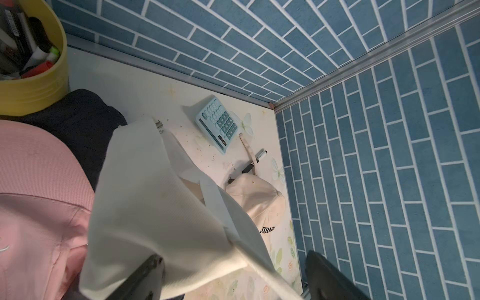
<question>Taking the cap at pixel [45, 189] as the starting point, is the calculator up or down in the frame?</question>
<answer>Up.</answer>
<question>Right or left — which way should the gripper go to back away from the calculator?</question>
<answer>Right.</answer>
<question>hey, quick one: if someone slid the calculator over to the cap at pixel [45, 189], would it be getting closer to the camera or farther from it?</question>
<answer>Closer.</answer>
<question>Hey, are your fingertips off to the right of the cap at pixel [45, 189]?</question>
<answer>Yes.</answer>
